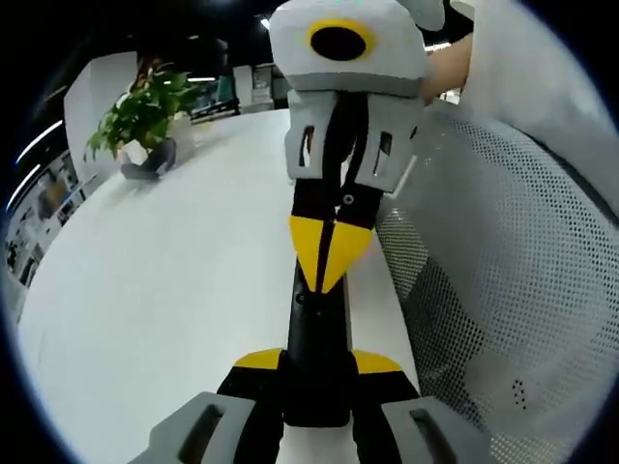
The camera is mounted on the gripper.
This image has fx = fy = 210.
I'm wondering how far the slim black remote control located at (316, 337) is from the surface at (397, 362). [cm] 6.4 cm.
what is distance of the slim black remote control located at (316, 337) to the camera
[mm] 108 mm.
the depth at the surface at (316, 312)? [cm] 11.9 cm.
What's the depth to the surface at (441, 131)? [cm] 16.9 cm.
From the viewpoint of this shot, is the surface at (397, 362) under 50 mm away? No.
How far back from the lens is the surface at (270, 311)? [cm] 15.0 cm.
